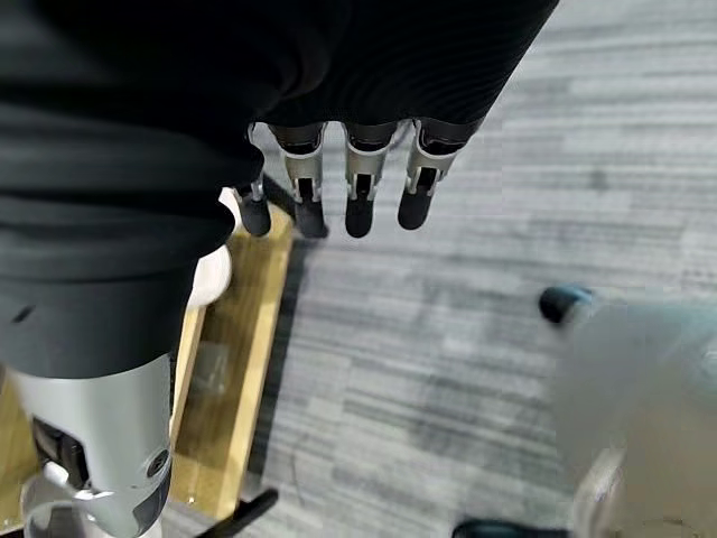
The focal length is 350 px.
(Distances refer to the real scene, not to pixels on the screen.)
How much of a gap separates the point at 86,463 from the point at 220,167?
0.242ft

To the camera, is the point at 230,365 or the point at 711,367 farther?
the point at 230,365

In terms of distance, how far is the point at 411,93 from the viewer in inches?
3.11

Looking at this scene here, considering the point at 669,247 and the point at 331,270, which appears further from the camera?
the point at 331,270

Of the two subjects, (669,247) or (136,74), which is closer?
(136,74)

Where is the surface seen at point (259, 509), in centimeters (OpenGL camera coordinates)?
(-14.4, -39.2, -62.3)

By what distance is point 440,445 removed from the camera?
581mm

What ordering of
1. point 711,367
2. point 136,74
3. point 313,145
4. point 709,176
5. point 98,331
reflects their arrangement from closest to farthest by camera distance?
point 136,74, point 98,331, point 313,145, point 711,367, point 709,176

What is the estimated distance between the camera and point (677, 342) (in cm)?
19.8

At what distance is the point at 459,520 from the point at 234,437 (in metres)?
0.393

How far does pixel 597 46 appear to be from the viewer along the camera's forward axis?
0.561 meters

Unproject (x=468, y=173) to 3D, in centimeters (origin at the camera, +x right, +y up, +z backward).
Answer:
(22.0, 19.6, -61.4)

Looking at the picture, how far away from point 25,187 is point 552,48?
0.768 metres

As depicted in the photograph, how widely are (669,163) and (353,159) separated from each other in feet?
1.992

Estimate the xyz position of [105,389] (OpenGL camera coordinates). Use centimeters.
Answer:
(-4.7, -2.1, -7.1)

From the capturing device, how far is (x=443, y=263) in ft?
2.010

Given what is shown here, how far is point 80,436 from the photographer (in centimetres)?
7.4

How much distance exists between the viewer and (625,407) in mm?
211

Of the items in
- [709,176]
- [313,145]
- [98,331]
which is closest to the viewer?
[98,331]

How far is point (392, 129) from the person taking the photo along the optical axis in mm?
120

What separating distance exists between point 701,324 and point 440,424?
1.455ft

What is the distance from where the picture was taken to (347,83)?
0.242 feet

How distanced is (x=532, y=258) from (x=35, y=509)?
612 mm
